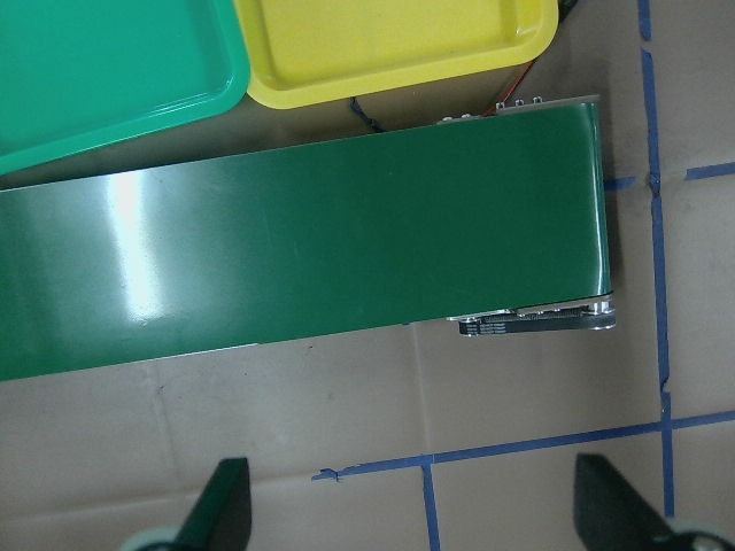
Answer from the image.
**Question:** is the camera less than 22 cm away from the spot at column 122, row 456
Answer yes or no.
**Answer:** No

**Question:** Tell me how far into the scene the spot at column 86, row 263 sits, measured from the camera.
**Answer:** Roughly 40.8 cm

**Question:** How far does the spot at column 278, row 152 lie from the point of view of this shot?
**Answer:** Roughly 39.7 cm

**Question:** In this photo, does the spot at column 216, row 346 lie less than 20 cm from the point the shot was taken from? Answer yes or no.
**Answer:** No

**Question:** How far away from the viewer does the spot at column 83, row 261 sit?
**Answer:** Roughly 40.8 cm

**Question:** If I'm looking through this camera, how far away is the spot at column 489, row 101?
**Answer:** Roughly 46.4 cm

